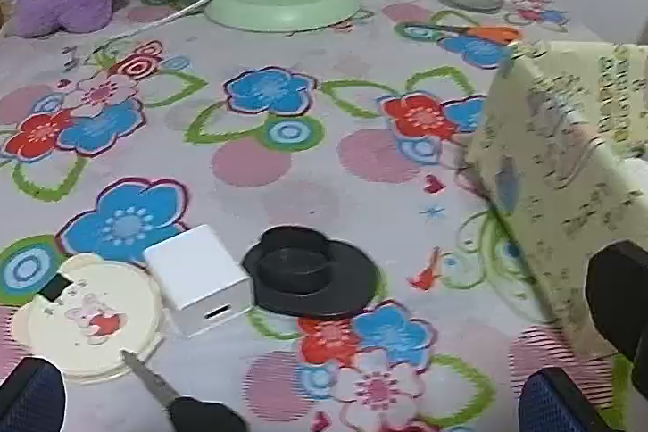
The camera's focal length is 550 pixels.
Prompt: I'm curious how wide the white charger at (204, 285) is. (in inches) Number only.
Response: 1.5

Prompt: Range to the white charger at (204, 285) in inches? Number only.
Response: 10.1

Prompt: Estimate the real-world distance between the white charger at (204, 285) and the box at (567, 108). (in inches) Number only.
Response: 7.5

